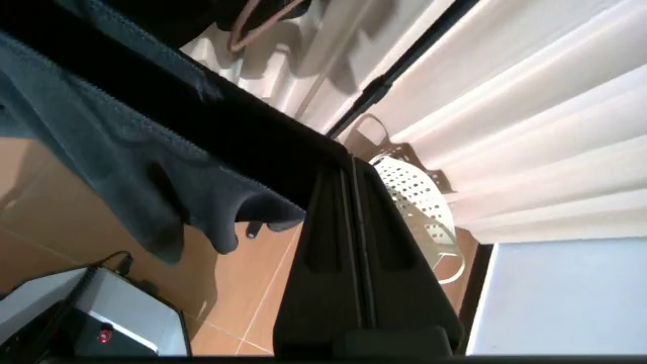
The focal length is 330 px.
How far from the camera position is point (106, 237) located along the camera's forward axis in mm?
1054

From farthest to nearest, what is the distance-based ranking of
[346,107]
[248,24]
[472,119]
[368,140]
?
[368,140]
[346,107]
[472,119]
[248,24]

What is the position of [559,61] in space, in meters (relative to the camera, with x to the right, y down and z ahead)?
(0.496, -0.254, 0.674)

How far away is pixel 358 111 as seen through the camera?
1.969ft

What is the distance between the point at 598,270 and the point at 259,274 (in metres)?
1.14

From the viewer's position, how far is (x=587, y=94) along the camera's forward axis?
674 mm

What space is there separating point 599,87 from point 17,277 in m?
1.55

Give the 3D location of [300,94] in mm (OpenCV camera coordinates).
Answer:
(-70, -305, 1127)

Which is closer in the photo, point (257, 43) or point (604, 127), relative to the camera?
point (604, 127)

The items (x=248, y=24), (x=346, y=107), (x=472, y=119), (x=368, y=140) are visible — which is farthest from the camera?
(x=368, y=140)

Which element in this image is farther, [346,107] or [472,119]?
[346,107]

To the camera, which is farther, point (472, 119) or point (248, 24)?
point (472, 119)

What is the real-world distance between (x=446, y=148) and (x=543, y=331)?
2.341 ft

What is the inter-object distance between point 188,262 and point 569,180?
1.22 meters

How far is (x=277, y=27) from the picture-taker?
0.89 m

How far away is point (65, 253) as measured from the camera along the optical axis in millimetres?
1006

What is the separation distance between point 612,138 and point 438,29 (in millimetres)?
650

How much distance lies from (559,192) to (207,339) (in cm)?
122.1

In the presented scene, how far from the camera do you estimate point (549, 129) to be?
823 millimetres

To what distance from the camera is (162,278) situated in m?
1.08

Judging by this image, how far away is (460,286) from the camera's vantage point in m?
1.48

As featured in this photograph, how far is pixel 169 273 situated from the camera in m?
1.09

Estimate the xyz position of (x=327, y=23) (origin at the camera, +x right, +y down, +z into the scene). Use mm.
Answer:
(14, -388, 795)
